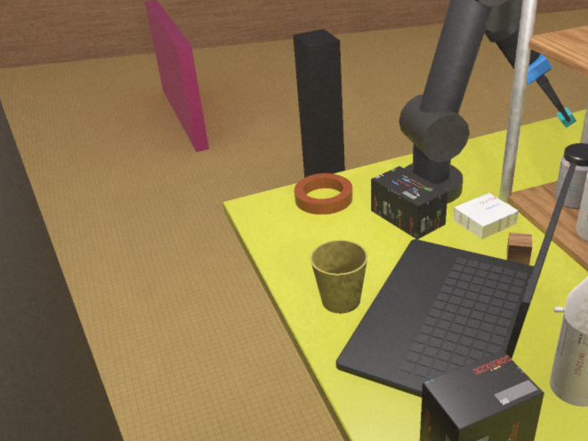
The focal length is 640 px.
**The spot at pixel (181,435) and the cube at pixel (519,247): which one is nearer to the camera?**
cube at pixel (519,247)

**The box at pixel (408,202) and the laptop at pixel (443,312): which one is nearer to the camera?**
laptop

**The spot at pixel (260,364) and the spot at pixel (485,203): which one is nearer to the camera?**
spot at pixel (485,203)

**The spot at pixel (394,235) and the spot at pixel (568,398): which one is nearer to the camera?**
spot at pixel (568,398)

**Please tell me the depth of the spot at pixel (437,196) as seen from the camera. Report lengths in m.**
1.075

